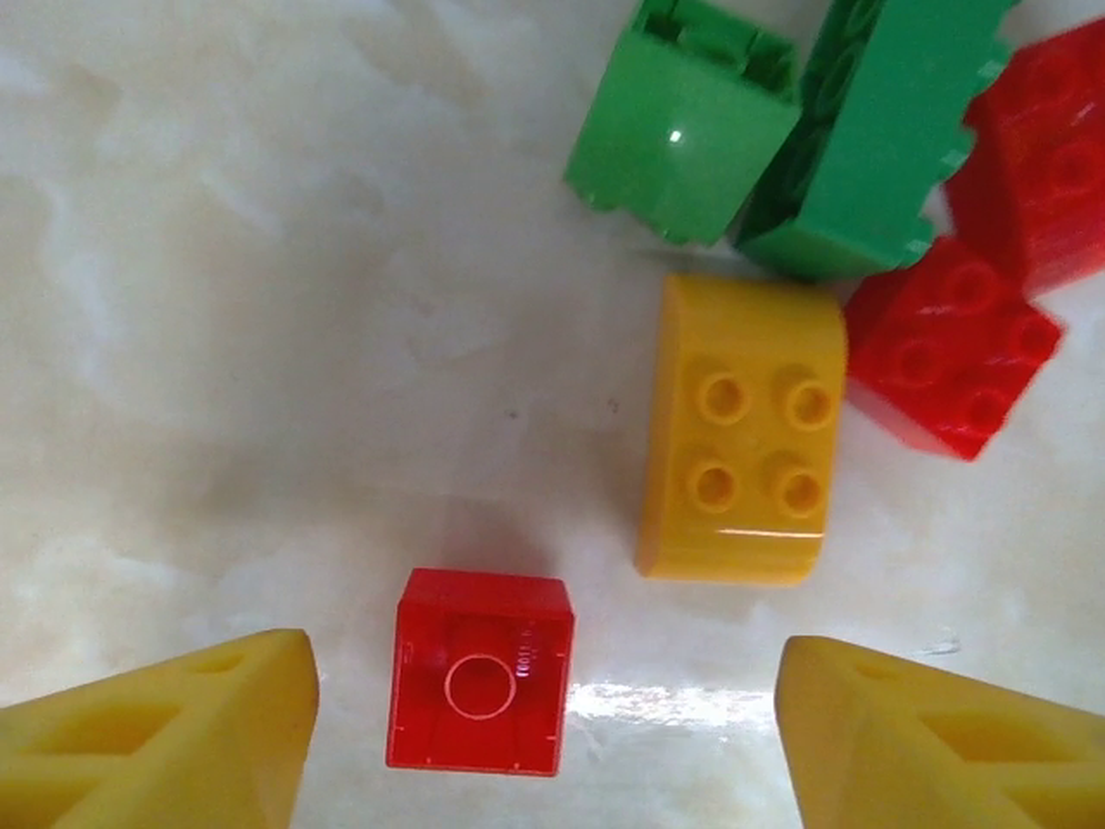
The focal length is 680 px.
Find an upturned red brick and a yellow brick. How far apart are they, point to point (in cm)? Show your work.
Upturned red brick: at (480, 670), depth ≈ 12.2 cm
Yellow brick: at (743, 432), depth ≈ 12.4 cm
Offset in the image plane ≈ 6.4 cm
Depth offset = 12.4 - 12.2 = 0.2 cm
Total distance = √(offset in the image plane² + depth offset²) = √(6.4² + 0.2²) = 6.4 cm
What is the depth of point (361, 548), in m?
0.142
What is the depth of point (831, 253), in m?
0.117
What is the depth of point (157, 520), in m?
0.139
